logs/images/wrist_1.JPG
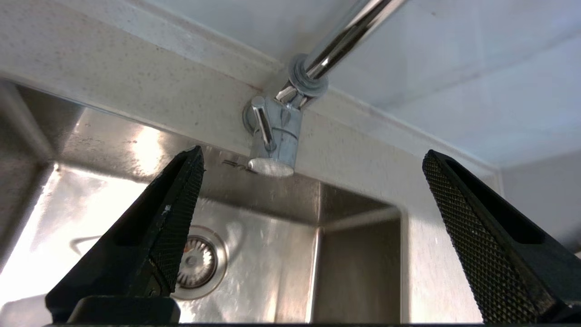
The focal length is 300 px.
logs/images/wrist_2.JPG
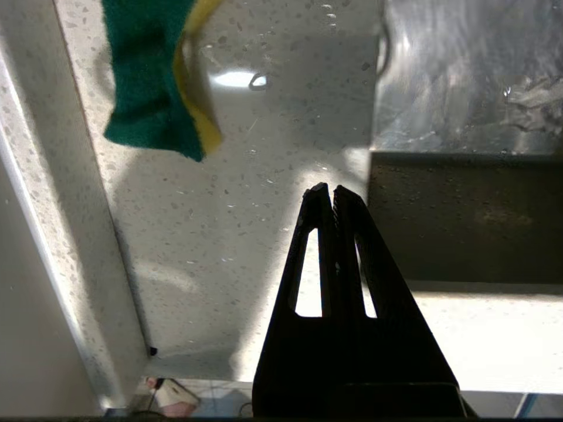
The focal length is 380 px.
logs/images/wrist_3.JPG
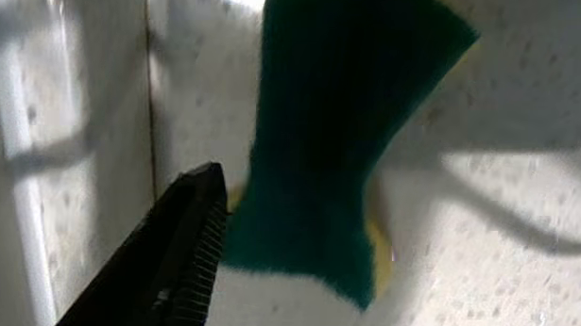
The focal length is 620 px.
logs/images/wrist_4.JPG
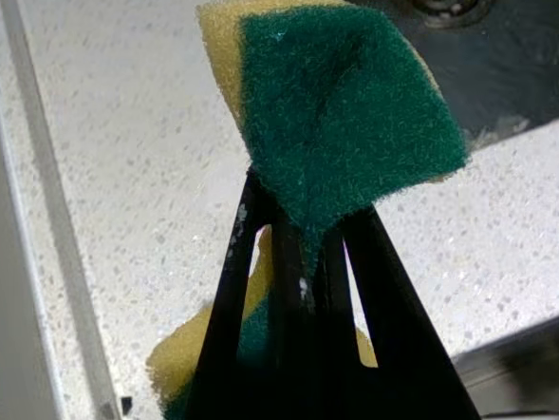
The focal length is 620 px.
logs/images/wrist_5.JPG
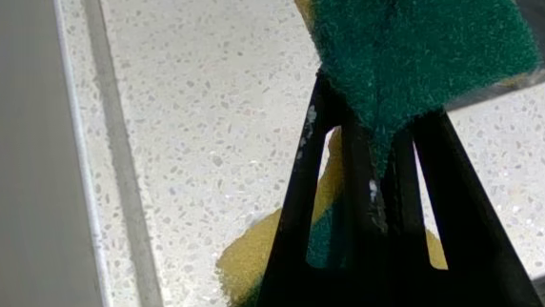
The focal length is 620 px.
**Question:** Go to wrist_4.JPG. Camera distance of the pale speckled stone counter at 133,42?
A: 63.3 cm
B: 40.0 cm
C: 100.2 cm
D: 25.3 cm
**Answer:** B

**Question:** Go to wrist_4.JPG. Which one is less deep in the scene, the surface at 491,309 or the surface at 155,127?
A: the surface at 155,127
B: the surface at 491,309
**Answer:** B

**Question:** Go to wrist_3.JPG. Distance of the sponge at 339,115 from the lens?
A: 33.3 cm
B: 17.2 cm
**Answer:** B

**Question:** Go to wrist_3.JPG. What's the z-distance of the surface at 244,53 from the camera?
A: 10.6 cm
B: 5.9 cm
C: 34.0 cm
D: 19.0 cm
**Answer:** D

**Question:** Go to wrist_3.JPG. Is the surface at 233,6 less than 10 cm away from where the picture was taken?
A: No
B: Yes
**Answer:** A

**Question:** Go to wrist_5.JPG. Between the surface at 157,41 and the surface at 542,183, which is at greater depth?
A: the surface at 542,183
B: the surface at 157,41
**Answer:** B

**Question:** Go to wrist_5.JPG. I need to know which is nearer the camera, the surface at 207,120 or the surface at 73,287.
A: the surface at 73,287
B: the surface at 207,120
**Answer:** A

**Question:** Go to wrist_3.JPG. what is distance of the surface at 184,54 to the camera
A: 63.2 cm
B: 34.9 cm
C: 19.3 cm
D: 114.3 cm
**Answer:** C

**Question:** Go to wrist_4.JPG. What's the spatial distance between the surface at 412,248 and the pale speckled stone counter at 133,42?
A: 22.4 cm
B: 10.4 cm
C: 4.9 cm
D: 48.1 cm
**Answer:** A

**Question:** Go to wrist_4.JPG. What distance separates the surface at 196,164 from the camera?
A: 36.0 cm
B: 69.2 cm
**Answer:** A

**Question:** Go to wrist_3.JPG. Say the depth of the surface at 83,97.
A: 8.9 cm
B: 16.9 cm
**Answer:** B

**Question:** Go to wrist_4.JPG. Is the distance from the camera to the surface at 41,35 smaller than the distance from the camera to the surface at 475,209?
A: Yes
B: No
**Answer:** B

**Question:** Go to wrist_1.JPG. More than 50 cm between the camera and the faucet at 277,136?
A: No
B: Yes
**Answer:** A

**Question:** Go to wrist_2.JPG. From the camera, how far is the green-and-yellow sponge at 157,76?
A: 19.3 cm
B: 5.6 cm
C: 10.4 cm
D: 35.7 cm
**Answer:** A

